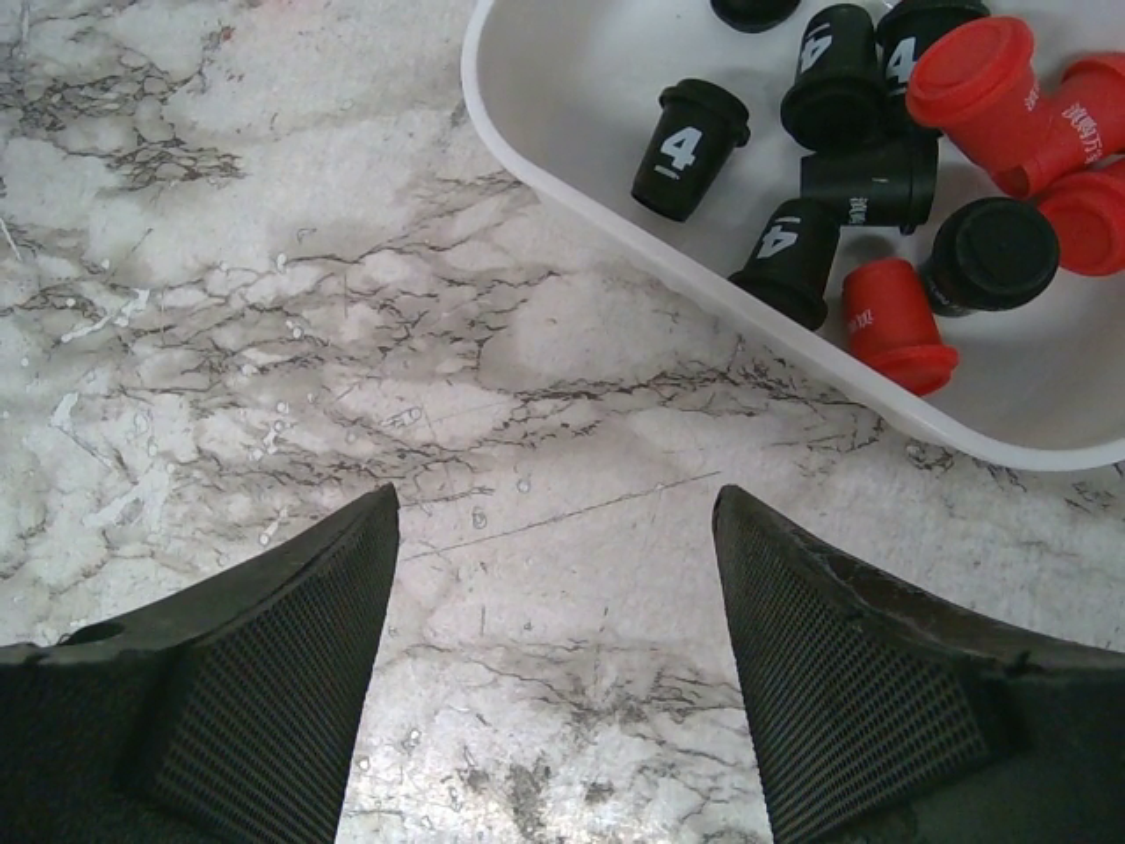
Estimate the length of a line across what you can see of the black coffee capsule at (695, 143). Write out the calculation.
Physical size ≈ 4.7 cm
Endpoints: (673, 218), (714, 85)
Apparent size = sqrt((714 - 673)^2 + (218 - 85)^2) = 139 px
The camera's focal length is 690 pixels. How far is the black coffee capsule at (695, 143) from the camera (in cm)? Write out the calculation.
Depth = focal length * physical size / apparent size = 690 * 4.7 / 139 = 23.3 cm
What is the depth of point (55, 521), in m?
0.301
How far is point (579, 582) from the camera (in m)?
0.266
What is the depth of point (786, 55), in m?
0.271
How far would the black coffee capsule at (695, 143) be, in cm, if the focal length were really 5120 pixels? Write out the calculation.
Depth = focal length * physical size / apparent size = 5120 * 4.7 / 139 = 173.1 cm
